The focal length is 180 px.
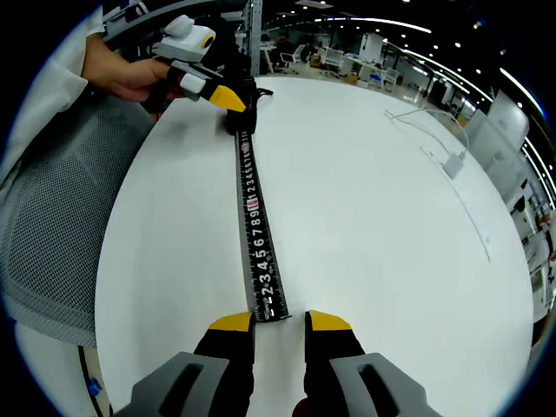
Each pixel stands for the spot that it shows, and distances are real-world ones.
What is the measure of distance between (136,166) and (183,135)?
0.091m

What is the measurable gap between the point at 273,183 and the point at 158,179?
149 millimetres

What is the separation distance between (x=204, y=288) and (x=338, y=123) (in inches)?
12.78

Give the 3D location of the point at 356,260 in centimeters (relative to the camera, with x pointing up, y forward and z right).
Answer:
(-3.7, 15.6, 7.0)

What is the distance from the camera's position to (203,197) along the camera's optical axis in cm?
18.2

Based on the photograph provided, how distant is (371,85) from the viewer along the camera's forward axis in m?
2.992

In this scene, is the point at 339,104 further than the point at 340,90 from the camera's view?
No

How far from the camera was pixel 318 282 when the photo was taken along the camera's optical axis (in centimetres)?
14.4

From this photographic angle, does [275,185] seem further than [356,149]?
No

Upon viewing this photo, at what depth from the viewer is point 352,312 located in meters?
0.130

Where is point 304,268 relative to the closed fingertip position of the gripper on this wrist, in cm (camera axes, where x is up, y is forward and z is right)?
(2.2, 2.4, 1.6)

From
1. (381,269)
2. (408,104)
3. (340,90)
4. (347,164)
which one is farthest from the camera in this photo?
(408,104)

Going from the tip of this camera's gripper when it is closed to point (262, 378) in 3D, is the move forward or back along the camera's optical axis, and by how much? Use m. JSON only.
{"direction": "back", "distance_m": 0.026}

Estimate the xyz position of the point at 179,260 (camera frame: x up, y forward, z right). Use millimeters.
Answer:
(-36, 144, -90)

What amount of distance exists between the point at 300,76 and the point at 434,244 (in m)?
3.945

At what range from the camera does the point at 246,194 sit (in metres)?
0.178

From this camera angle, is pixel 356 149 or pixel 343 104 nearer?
pixel 356 149

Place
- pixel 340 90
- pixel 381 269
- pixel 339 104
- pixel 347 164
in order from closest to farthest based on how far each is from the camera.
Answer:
1. pixel 381 269
2. pixel 347 164
3. pixel 339 104
4. pixel 340 90

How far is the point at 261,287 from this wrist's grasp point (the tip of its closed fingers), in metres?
0.022

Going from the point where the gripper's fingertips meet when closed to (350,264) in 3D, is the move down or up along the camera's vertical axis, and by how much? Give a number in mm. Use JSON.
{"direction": "up", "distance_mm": 22}

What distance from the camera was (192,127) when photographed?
0.858 ft

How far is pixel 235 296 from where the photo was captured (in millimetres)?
133

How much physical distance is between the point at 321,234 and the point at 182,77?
25.7 centimetres

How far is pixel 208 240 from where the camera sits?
15.7 centimetres

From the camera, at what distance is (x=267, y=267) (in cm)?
13.6

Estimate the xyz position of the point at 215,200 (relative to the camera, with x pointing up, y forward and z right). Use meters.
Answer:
(0.021, 0.181, -0.068)

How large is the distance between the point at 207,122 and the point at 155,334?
12.42 inches
